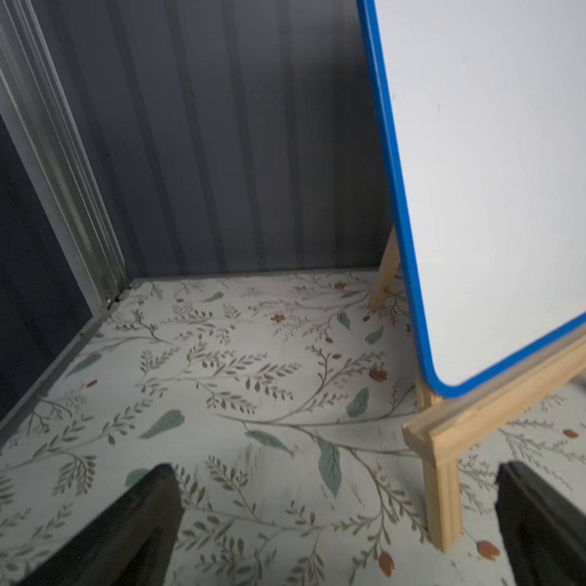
### How far is the fingertip position from the wooden easel at (442,487)? Give it in m. Leave out the unit.
0.104

### Is the separation between the whiteboard at (515,177) and the tool tip below 0.13 metres? True or false?
false

